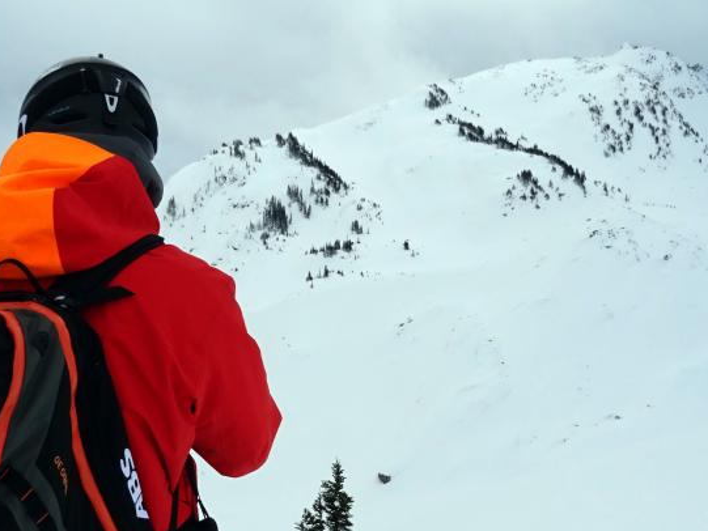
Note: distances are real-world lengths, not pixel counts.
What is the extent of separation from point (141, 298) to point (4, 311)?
0.41m

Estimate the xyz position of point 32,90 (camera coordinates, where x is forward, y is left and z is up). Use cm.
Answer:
(276, 152, 81)

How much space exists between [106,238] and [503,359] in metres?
41.0

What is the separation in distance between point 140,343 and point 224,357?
0.33 metres

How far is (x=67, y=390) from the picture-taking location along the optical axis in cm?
155

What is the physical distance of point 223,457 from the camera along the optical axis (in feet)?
7.54

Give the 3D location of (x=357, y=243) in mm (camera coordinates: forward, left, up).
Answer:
(76480, -454, 2675)

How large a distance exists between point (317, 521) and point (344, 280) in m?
38.6

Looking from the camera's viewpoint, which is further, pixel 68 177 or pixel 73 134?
pixel 73 134

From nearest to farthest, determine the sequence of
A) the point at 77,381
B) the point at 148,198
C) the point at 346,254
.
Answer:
the point at 77,381 → the point at 148,198 → the point at 346,254

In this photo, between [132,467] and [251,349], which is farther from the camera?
[251,349]

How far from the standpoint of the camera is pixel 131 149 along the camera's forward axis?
2492 millimetres

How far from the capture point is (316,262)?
70712 mm

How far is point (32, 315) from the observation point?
1.58 metres

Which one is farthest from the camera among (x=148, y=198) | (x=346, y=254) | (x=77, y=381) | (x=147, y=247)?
(x=346, y=254)

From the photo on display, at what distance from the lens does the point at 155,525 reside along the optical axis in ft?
6.07

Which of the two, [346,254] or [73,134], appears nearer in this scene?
[73,134]

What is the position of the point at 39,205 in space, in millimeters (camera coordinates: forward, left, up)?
(1789, 983, 182)

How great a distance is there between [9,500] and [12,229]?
836mm

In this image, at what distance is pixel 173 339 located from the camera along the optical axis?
1921 millimetres

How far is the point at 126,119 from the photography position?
2.72 m

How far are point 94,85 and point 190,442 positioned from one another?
1.74m

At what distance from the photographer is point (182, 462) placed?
6.46 ft
